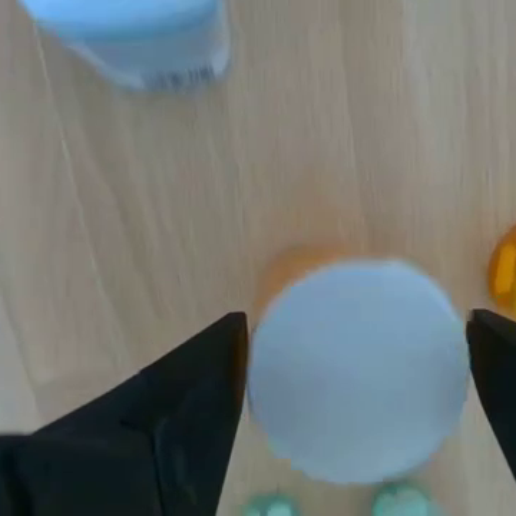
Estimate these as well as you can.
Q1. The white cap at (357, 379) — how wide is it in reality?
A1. about 4cm

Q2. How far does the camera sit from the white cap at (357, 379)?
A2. about 9cm

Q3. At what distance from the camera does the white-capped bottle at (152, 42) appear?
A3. about 10cm

